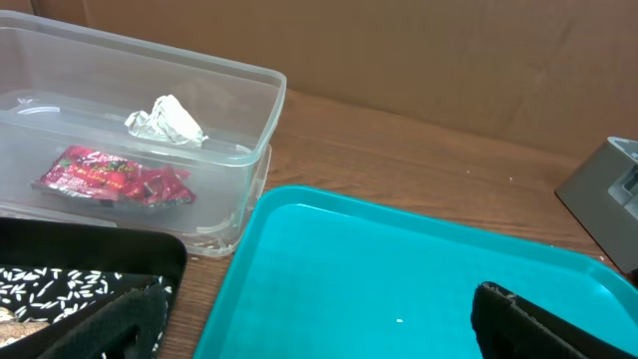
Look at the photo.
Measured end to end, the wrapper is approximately 11.0 cm.
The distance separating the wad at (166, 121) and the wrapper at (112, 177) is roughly 10.8 cm.
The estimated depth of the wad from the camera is 33.2 cm.
